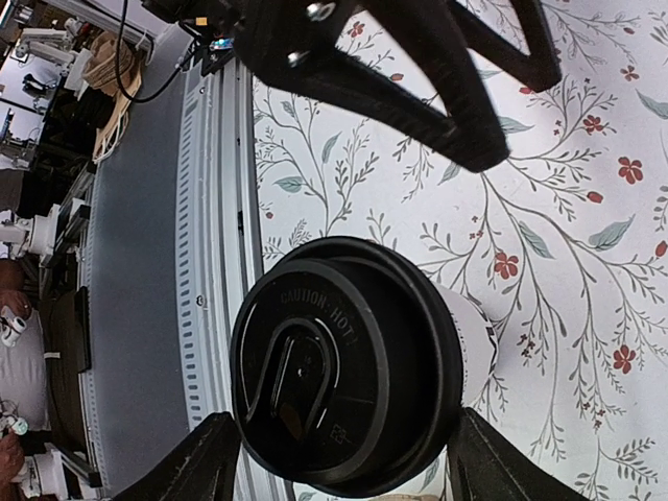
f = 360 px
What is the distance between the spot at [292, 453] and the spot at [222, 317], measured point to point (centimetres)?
23.2 centimetres.
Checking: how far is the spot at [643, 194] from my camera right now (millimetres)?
145 millimetres.
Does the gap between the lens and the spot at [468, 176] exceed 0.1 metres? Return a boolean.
True
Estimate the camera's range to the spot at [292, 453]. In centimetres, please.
9.8 centimetres.
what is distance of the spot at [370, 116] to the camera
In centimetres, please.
10.0 centimetres.
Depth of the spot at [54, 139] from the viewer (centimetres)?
275.5 centimetres.
